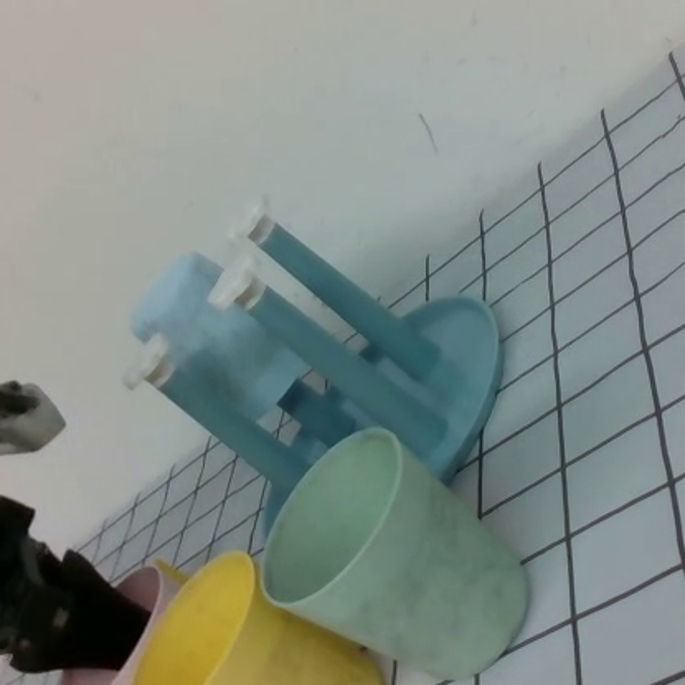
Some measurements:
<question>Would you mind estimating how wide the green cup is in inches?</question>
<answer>Roughly 2.4 inches.</answer>
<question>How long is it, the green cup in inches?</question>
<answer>Roughly 3.8 inches.</answer>
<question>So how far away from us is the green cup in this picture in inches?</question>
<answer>Roughly 12.8 inches.</answer>
